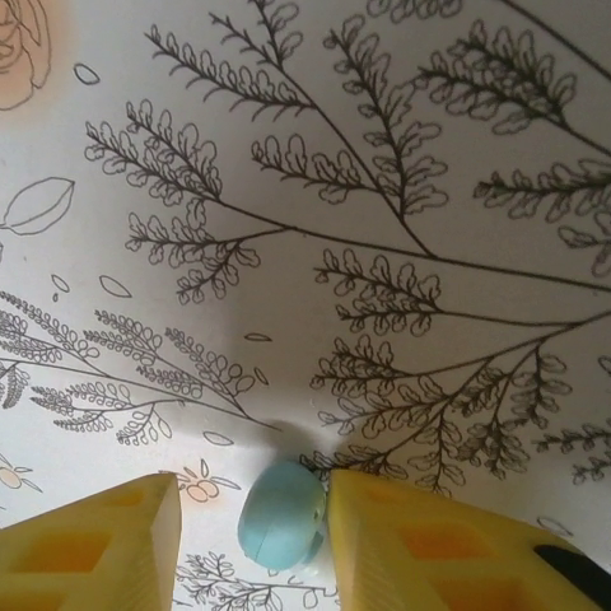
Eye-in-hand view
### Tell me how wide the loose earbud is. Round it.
About 0.02 m, judging by the image.

